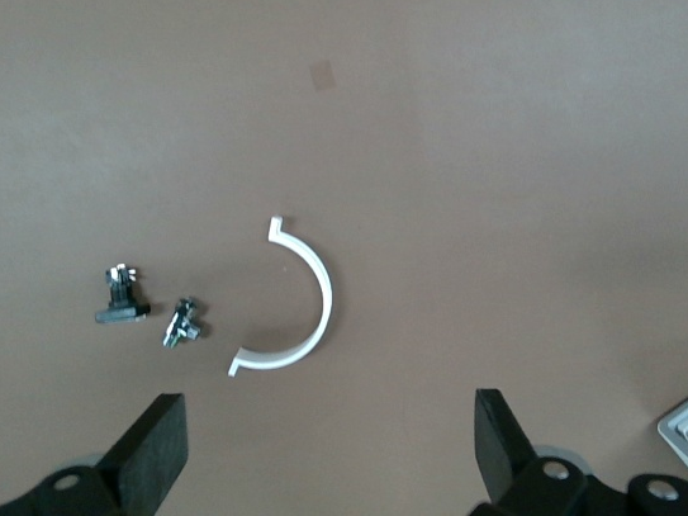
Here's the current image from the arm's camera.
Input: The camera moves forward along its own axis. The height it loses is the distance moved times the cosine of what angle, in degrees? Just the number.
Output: 13
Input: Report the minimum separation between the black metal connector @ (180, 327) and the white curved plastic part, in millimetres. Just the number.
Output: 48
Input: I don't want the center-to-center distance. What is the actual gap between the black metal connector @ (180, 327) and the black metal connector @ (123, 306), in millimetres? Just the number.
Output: 29
